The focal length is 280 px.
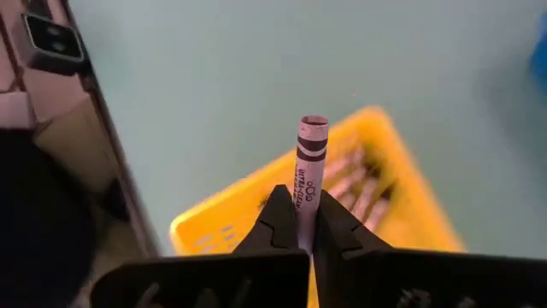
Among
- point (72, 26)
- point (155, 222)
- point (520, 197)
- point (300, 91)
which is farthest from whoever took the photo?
point (72, 26)

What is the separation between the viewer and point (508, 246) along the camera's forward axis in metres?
0.163

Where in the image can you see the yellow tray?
(257, 205)

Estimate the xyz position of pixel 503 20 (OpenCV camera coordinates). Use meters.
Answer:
(0.132, -0.079, 0.160)

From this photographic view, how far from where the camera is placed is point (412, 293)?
3.9 centimetres

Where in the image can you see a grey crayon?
(309,162)

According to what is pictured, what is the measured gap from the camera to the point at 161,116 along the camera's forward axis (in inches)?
10.25

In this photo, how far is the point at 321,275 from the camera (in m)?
0.080

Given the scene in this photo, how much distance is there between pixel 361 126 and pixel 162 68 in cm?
19.7

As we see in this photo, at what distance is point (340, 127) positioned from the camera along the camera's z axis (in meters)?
0.148

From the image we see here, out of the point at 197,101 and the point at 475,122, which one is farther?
the point at 197,101

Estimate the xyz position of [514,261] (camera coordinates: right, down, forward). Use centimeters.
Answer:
(3.2, 1.4, 3.7)

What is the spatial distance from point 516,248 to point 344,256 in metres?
0.162

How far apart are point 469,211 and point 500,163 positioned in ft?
0.109

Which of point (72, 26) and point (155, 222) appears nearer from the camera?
point (155, 222)

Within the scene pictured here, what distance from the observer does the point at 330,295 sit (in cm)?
7.4

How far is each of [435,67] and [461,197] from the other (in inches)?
3.27

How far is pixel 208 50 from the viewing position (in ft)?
0.782

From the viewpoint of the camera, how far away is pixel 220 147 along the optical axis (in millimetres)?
238
